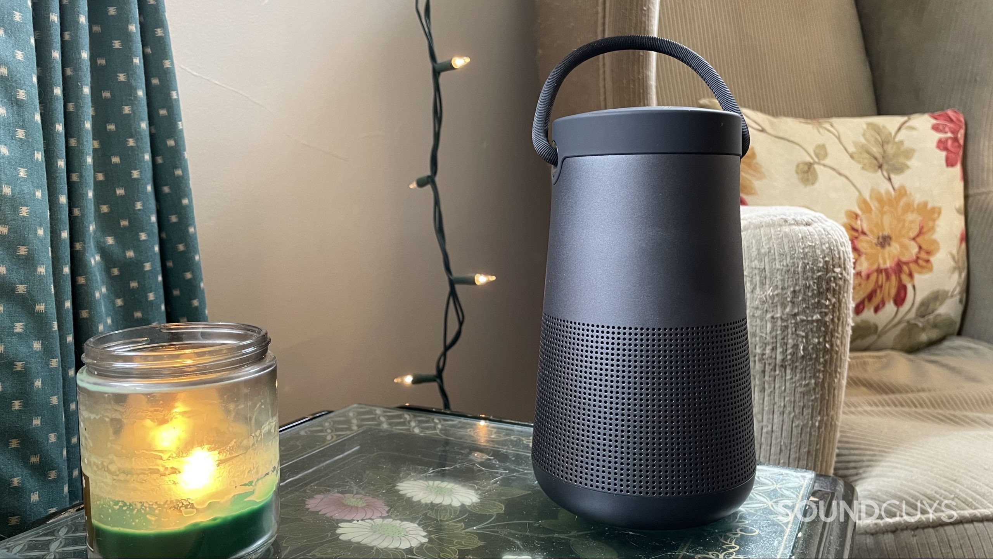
Prompt: Compute the depth of the fabric-wrapped handle loop in camera coordinates.
Response: 51.2 cm

Prompt: Estimate the true distance between the black cylindrical speaker @ <642, 308> and the perforated speaker grille @ <644, 408>.
Response: 4.6 cm

Prompt: From the fabric-wrapped handle loop @ <613, 47>, how far is the speaker top cap @ <647, 132>?
Response: 8.5 cm

Prompt: I want to know how far point <249, 405> is from point <236, 467>.
Response: 2.8 cm

Prompt: Compute the depth of the speaker top cap in camera coordinates.
Response: 44.7 cm

